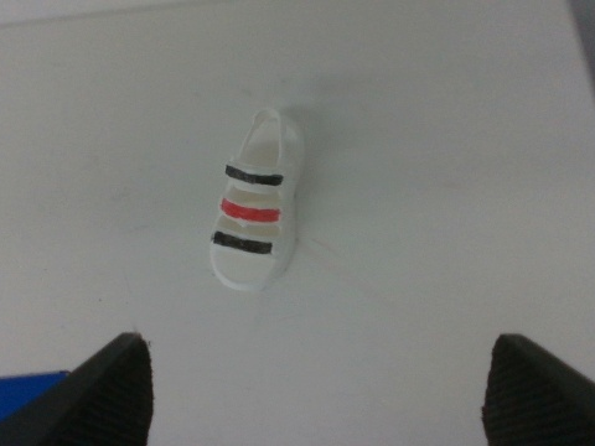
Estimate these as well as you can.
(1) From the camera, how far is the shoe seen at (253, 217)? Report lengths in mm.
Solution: 362
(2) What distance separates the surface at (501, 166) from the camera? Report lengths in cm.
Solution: 40.8
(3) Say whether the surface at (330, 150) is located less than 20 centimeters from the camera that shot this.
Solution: No.
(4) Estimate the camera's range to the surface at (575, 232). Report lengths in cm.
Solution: 38.6
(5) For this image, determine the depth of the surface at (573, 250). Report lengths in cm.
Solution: 38.2
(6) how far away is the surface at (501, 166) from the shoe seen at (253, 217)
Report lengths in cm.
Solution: 18.4
